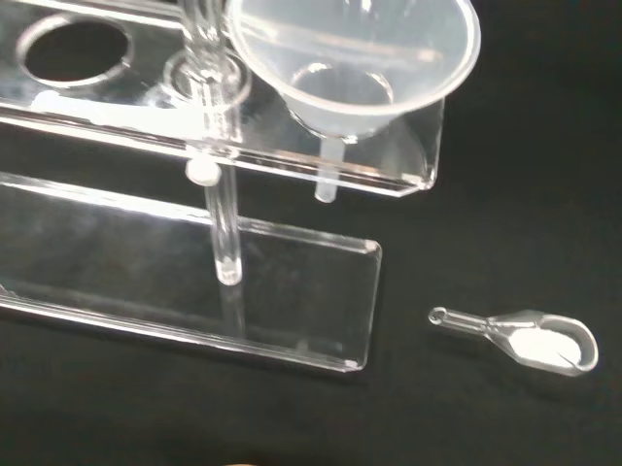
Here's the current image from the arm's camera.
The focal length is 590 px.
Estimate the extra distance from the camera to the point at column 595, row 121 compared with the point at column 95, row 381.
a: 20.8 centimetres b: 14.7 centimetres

b

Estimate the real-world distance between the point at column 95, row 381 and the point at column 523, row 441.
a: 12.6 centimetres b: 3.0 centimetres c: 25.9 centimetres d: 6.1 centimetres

c

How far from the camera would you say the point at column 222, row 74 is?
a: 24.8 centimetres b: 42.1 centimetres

a

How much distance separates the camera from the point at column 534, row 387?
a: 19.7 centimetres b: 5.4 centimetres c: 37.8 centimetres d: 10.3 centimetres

c

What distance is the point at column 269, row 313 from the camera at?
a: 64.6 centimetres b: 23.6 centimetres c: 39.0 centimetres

c

